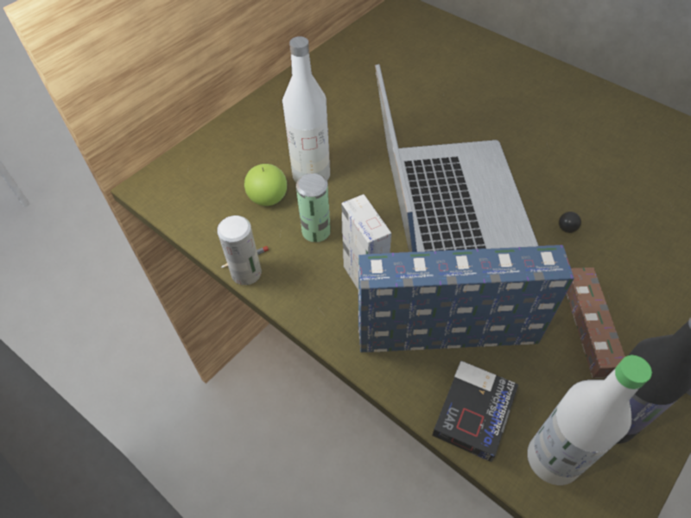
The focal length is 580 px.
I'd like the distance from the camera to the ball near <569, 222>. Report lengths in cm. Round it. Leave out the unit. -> 104
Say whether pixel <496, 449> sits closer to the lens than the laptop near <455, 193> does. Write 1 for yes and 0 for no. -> 1
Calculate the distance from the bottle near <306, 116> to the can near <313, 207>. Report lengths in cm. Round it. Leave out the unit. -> 16
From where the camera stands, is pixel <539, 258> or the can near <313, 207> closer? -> pixel <539, 258>
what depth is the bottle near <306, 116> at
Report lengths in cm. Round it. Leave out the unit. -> 100
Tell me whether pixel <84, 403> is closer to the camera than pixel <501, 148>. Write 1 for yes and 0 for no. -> 0
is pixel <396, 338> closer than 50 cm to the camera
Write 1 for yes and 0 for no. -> 0
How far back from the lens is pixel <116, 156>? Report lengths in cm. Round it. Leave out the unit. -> 112
